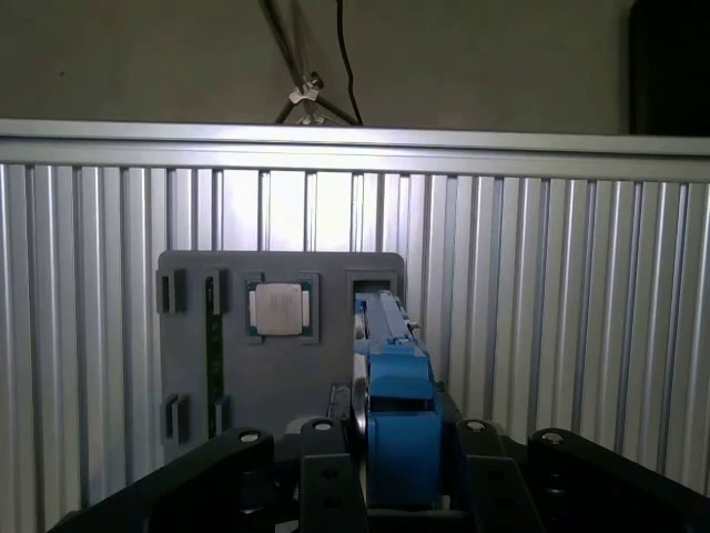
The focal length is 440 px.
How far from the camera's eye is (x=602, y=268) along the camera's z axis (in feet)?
1.235

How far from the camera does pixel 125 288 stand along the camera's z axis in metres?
0.378

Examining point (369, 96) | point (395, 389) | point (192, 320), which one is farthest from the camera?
point (369, 96)

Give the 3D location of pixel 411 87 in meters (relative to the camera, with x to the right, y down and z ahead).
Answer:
(0.141, -0.474, 1.122)

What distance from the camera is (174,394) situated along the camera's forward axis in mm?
374

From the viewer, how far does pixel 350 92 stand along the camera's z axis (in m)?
1.113

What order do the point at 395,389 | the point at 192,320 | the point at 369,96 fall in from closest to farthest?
1. the point at 395,389
2. the point at 192,320
3. the point at 369,96

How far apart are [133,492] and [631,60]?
54.61 inches

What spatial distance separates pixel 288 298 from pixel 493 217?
0.609 ft

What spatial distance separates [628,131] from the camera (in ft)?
3.726

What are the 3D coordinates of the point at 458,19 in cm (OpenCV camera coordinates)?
(26.4, -64.9, 111.9)

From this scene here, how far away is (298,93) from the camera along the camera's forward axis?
0.857 metres

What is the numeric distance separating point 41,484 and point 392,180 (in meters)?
0.416

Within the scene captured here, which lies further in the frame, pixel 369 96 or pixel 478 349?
pixel 369 96

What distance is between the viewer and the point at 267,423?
1.241 feet

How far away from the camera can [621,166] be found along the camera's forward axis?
371 mm

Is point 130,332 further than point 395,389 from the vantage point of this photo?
Yes

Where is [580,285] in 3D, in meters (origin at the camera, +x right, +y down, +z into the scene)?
(0.195, 0.012, 0.379)

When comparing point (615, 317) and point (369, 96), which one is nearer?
point (615, 317)

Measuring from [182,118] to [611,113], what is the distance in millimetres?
1127

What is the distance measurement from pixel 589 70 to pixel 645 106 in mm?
173

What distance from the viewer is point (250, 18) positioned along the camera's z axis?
114.1cm

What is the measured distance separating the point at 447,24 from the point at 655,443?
1.076 metres
